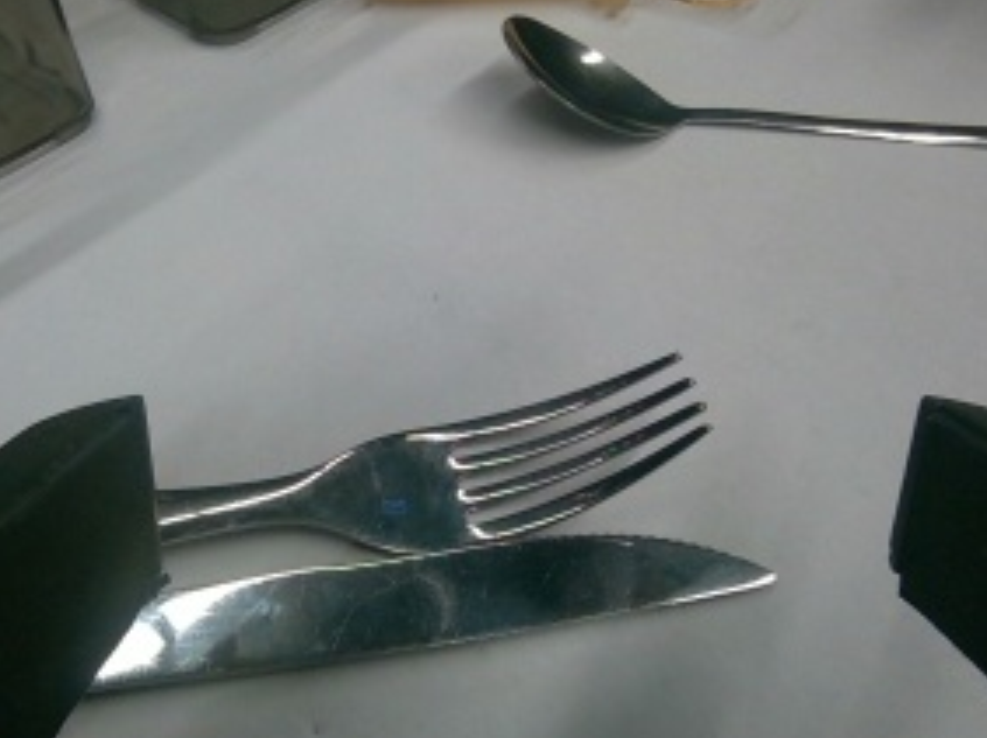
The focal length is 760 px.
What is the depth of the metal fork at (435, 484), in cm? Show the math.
True size ≈ 2.2 cm
Endpoints: (421, 432), (452, 547)
Apparent size = √((452 - 421)² + (547 - 432)²) = 119 px
Distance from the camera = focal length × true size / apparent size = 760 × 2.2 / 119 = 14.1 cm
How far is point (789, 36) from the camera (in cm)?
23.4
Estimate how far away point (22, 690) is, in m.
0.063
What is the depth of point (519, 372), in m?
0.152
